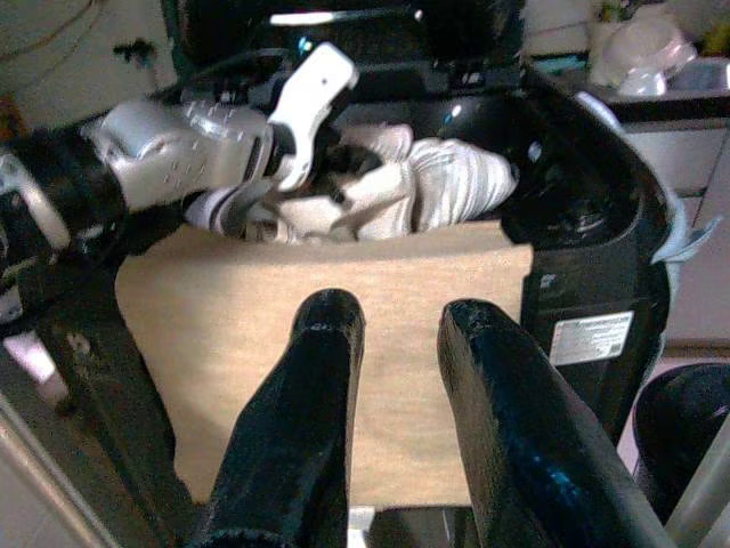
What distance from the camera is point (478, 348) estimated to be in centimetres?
7.6

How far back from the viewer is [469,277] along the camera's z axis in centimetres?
35.6

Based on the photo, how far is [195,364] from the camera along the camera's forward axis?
410mm

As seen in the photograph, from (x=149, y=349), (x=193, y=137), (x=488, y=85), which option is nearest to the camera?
(x=193, y=137)

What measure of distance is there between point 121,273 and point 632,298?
1.360ft

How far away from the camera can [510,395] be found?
0.065 metres

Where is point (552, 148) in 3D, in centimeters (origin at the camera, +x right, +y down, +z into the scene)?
(20.4, -12.7, 49.6)

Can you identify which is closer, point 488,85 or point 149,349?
point 149,349

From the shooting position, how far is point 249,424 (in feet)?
0.204

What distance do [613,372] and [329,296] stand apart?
1.274ft

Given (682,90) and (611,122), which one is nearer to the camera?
(611,122)

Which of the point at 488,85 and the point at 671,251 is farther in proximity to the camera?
the point at 488,85

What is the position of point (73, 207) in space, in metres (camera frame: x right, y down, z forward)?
(-0.169, -0.035, 0.268)

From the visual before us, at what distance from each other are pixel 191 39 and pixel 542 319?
0.653 meters

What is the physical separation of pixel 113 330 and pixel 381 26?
1.643ft

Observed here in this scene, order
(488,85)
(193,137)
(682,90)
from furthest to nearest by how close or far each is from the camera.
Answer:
(682,90), (488,85), (193,137)

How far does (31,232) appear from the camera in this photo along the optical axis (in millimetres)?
258

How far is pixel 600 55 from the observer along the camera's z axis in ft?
3.421

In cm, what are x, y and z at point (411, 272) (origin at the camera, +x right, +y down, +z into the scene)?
(3.7, 0.4, 35.9)

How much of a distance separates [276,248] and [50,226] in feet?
0.589

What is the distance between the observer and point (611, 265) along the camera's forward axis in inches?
13.84

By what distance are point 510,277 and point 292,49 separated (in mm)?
490

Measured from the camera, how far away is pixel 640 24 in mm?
980
